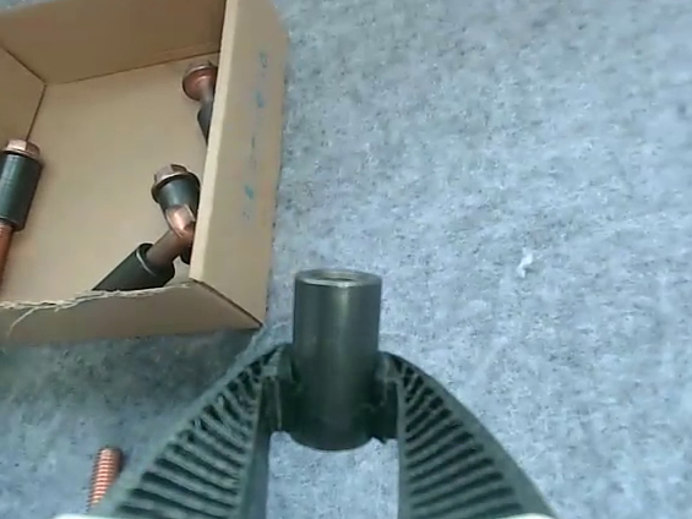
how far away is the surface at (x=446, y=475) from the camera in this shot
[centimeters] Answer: Its depth is about 8.7 centimeters.
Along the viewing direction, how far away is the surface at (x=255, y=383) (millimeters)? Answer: Close to 110 millimeters.
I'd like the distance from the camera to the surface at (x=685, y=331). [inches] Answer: I'd say 6.9 inches.
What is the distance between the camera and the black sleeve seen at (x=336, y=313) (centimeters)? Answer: 11.2 centimeters.
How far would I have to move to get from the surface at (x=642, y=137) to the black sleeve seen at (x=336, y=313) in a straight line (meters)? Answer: Around 0.156 meters.
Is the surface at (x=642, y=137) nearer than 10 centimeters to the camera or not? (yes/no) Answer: no
